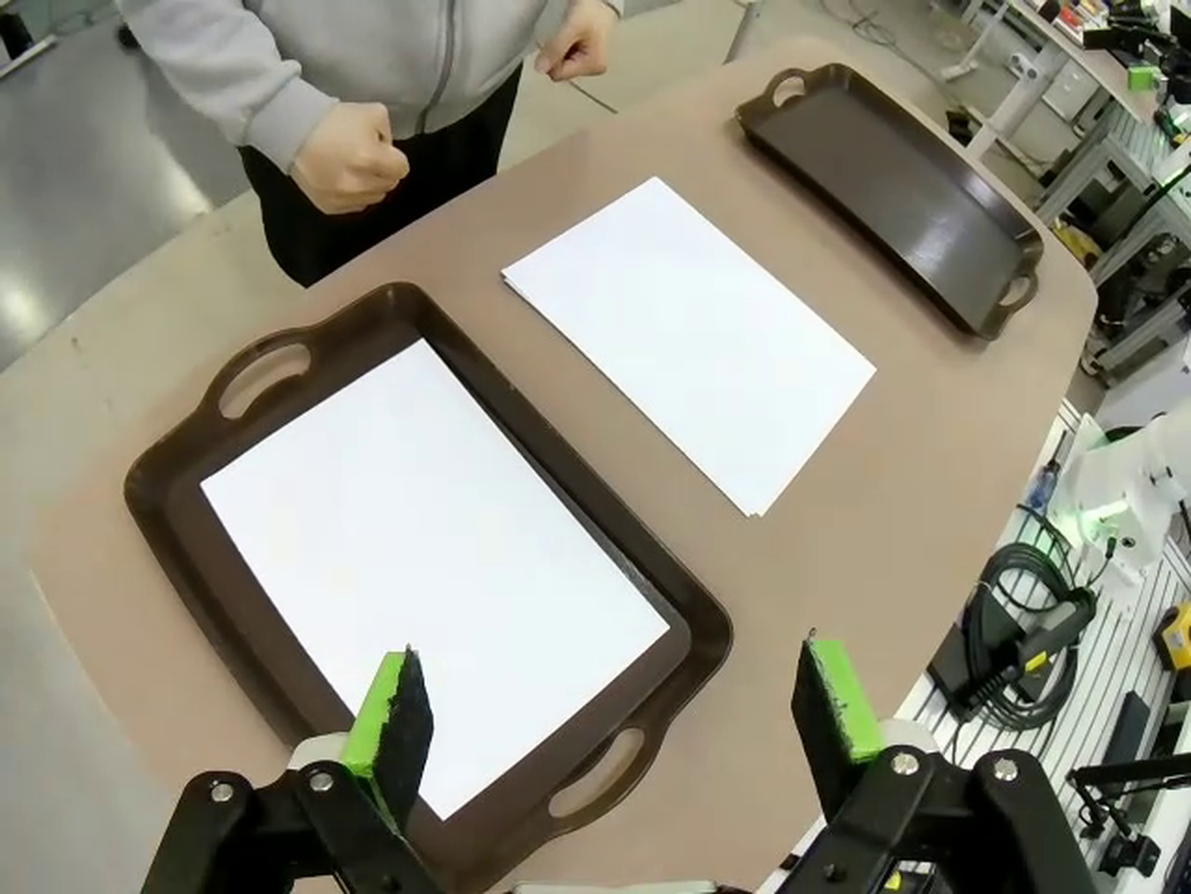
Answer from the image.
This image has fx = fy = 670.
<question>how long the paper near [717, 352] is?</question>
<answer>Somewhere around 12 inches.</answer>
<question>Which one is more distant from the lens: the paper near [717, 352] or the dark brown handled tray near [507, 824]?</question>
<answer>The paper, by depth.</answer>
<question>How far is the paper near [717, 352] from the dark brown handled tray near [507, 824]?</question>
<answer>16 inches or so.</answer>
